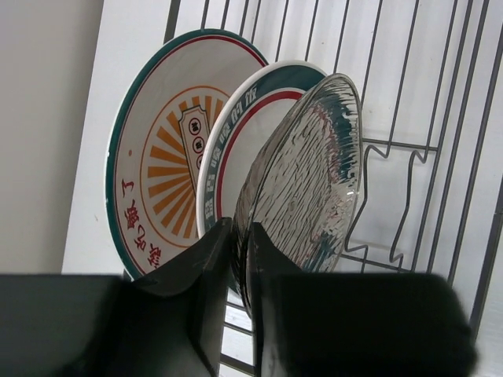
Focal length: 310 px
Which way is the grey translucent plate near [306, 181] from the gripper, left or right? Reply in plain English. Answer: The answer is right.
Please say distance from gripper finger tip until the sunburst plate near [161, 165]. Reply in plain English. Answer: Around 8.3 cm to the sunburst plate near [161, 165].
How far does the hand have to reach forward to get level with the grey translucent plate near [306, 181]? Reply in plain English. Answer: Still 3.7 cm.
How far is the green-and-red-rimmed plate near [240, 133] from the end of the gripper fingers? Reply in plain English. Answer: 7.1 cm in a straight line.
